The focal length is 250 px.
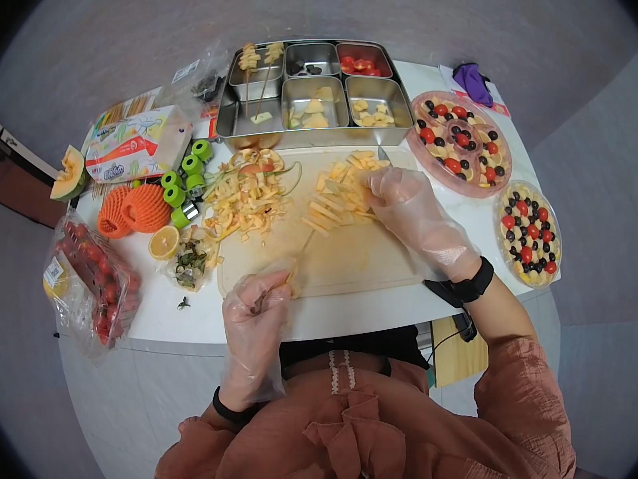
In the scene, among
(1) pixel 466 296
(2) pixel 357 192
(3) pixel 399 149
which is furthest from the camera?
(3) pixel 399 149

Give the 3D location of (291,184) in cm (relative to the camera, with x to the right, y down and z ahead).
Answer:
(-4.4, -8.6, 37.7)

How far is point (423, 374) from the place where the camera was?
1.273ft

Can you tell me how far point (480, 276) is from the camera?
0.835 feet

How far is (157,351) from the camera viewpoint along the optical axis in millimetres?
937

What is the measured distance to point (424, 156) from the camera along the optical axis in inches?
15.29

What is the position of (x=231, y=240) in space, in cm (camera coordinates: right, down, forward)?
(-13.2, 0.1, 35.6)

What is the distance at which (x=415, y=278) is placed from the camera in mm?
345

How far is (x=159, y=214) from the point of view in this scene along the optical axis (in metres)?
0.33

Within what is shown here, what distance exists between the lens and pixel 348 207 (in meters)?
0.36

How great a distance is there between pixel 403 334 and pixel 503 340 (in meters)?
0.25

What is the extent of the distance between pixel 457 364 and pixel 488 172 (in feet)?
1.79

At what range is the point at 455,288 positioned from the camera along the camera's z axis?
286 mm

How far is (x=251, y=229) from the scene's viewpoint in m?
0.35

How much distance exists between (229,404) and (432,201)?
0.36 meters

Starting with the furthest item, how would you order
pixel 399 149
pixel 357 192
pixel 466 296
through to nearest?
pixel 399 149 > pixel 357 192 > pixel 466 296

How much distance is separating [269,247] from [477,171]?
402mm

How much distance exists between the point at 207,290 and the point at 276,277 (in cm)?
15.4

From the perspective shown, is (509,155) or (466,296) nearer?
(466,296)

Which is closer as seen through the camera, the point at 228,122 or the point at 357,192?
the point at 357,192

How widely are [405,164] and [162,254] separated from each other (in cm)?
41.7

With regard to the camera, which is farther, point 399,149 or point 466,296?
point 399,149

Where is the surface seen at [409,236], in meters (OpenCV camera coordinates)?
(0.107, -0.004, 0.278)
